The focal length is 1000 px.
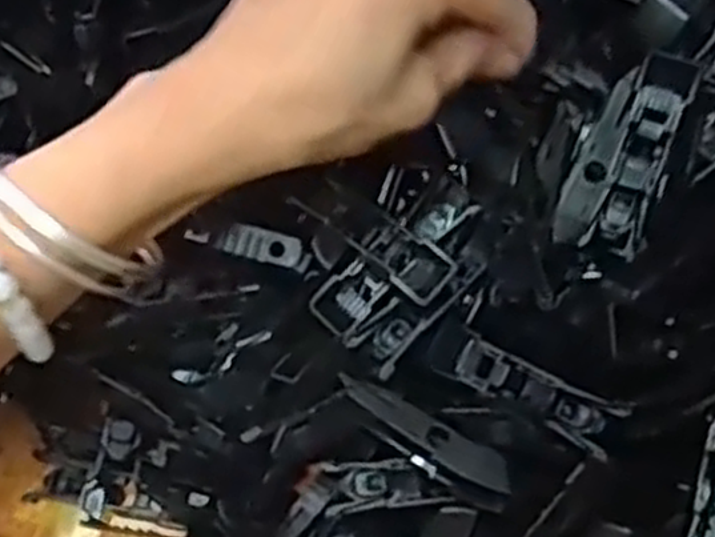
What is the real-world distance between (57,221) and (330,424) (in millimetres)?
123

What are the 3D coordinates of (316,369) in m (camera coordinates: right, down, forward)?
(-0.015, 0.036, 0.356)

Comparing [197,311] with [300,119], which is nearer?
[300,119]

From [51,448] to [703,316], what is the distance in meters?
0.24

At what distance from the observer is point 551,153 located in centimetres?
36.2

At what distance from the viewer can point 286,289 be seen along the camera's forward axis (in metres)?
0.36

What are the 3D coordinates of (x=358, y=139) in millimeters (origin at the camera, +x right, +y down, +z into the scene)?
(0, -39, 300)

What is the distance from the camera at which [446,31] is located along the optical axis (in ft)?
1.02

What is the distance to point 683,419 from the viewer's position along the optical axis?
351mm

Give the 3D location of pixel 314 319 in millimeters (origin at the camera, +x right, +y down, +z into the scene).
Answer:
(-16, 18, 361)

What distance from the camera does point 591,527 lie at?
1.203 ft

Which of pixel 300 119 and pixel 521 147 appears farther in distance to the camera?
pixel 521 147

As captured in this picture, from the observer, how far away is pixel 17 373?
39.0 cm

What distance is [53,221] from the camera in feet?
0.89

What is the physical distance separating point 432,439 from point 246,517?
7.1 cm

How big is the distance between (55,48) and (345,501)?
0.22 m

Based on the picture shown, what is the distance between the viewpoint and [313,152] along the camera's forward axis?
296 mm

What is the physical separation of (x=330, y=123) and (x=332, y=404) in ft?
0.34

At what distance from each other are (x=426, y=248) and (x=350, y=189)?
37 millimetres

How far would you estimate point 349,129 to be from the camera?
0.30m

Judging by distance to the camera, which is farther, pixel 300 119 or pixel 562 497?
pixel 562 497
